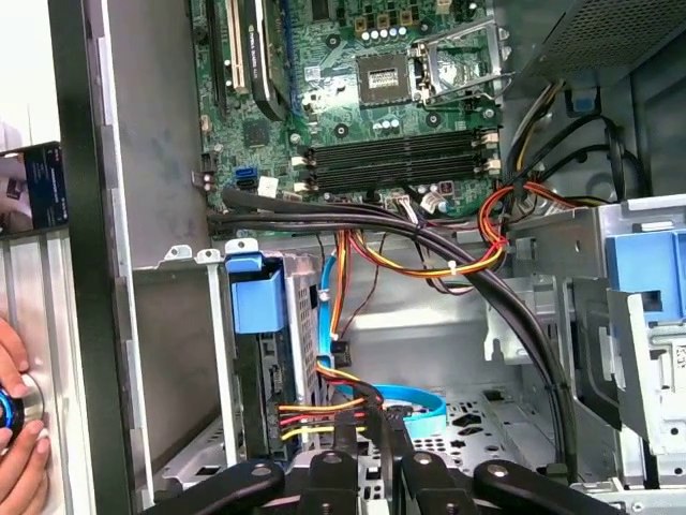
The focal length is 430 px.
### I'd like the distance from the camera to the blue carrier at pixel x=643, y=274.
Approximately 18.0 cm

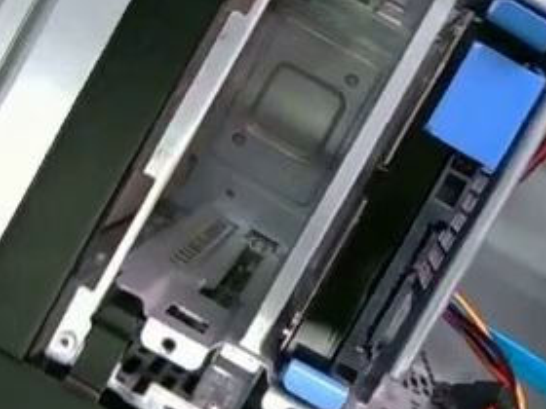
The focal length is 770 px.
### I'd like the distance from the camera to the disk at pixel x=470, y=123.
Approximately 18.8 cm

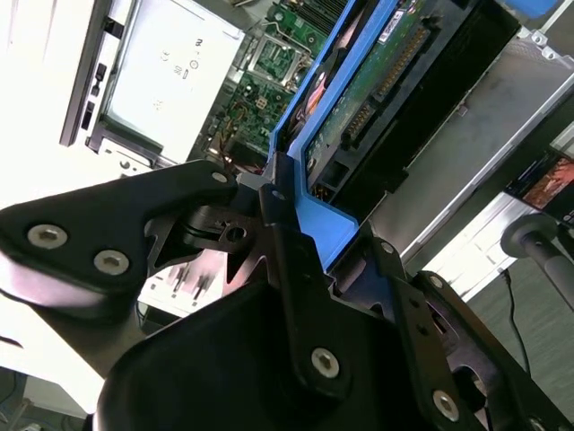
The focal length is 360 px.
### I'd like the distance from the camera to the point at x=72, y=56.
Approximately 27.1 cm

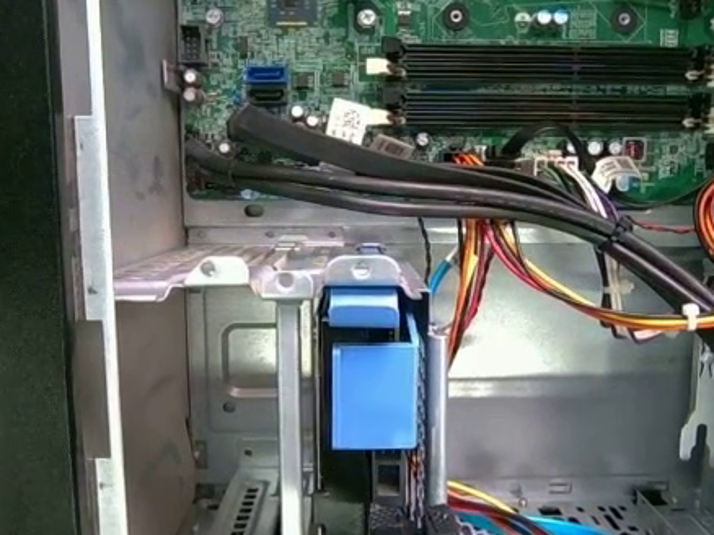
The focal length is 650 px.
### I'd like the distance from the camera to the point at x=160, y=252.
Approximately 26.4 cm

